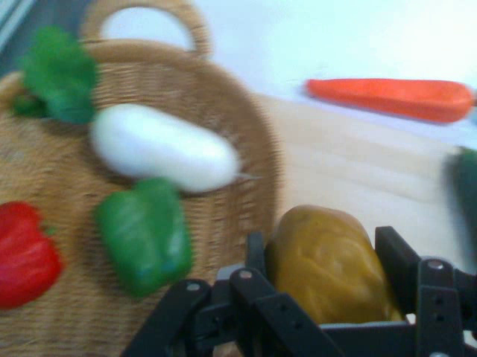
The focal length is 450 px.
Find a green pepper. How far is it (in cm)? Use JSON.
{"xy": [145, 234], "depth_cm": 33.3}
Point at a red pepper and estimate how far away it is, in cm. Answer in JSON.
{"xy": [27, 253], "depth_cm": 32.2}
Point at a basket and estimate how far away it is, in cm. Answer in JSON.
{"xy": [246, 156], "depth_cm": 39.5}
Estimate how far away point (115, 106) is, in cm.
38.4
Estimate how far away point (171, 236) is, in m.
0.337
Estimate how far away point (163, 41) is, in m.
0.479
